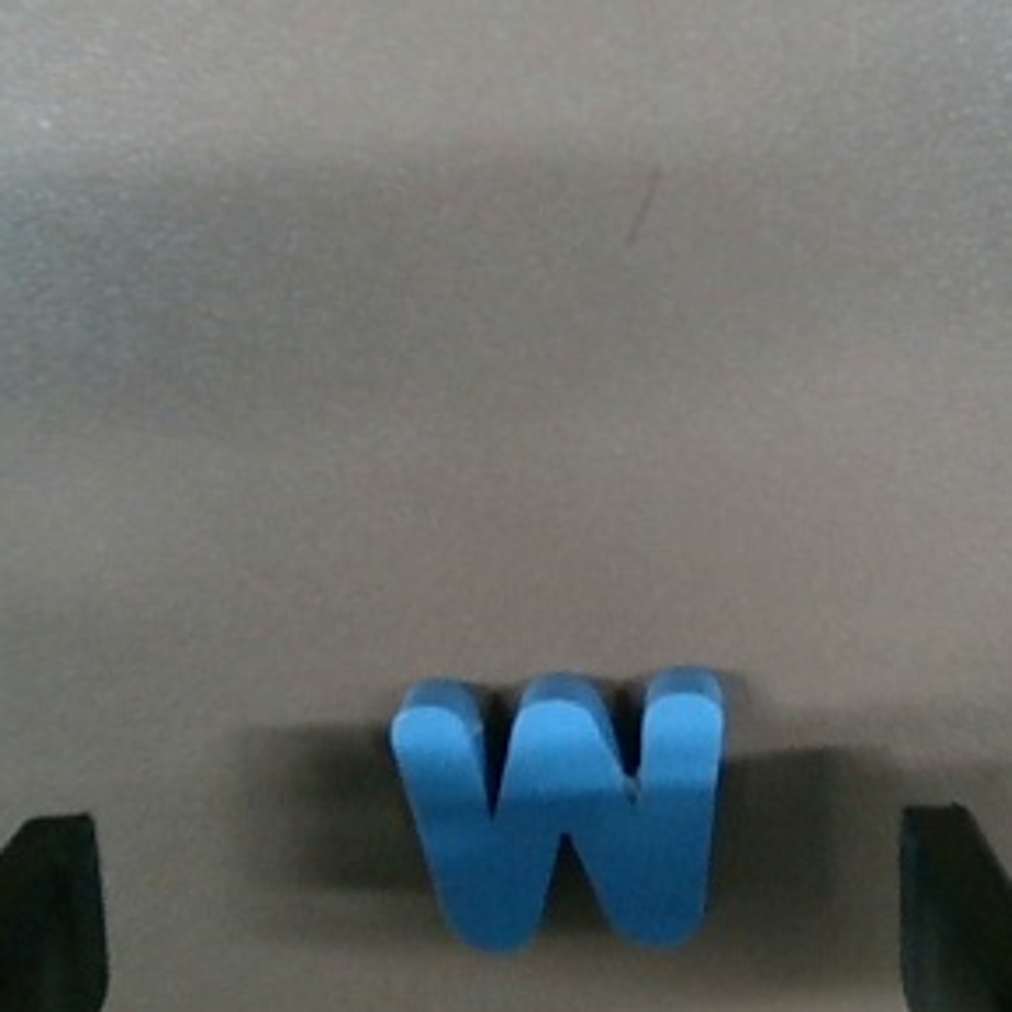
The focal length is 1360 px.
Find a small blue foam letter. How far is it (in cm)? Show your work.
Position in the image: (495, 821)
Edges: (416, 812), (714, 806)
Span in the image = √((714 − 416)² + (812 − 806)²) = 298 px
Real span ≈ 3.5 cm
Distance = focal length × real span ÷ span in the image = 1360 × 3.5 ÷ 298 = 16.0 cm
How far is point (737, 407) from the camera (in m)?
0.158
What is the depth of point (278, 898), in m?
0.171
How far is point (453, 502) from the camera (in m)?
0.162
